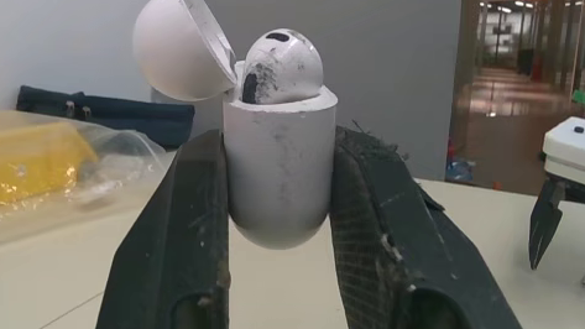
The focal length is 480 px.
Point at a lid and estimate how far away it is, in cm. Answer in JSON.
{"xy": [182, 50], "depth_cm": 8.1}
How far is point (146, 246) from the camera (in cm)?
6.5
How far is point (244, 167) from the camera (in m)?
0.082
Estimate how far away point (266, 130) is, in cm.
7.9
